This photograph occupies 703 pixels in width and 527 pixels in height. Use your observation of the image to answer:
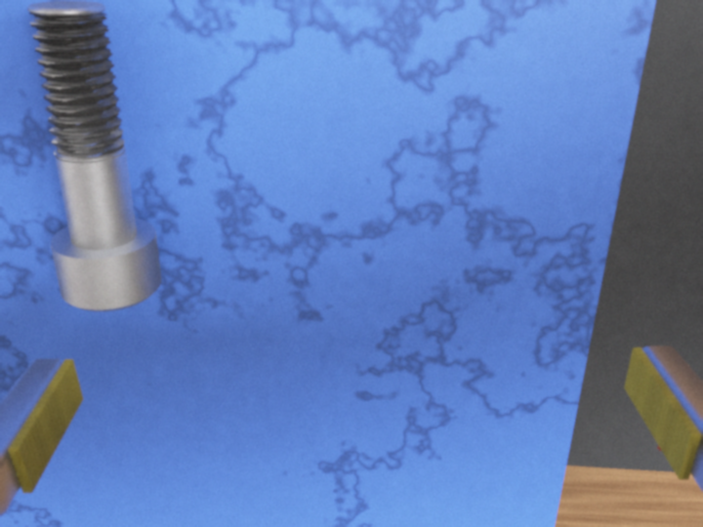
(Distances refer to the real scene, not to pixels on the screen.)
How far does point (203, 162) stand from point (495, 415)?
0.115 metres

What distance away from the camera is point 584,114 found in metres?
0.160

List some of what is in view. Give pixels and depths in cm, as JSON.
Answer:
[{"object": "bolt", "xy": [92, 164], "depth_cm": 14.8}]

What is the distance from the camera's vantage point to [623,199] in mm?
170

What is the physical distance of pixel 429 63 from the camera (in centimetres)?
15.5

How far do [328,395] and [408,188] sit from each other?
0.071 metres

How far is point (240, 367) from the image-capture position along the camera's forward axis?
198mm

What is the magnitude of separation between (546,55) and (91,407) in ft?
0.544

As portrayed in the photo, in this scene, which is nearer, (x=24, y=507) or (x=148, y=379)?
(x=148, y=379)

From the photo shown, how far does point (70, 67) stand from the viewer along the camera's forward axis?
0.461 ft

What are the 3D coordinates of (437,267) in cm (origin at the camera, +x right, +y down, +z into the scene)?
(2.4, 0.1, 18.0)

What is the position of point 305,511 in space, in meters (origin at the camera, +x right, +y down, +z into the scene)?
(-0.016, 0.085, 0.225)

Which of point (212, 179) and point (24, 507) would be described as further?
point (24, 507)

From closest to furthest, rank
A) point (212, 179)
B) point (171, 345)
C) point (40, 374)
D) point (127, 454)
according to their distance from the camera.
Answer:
point (40, 374), point (212, 179), point (171, 345), point (127, 454)

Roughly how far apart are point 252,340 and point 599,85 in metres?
0.115

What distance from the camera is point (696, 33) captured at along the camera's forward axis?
0.151 meters

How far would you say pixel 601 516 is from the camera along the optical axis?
0.731 ft

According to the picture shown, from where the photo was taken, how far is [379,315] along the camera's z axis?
0.617 feet
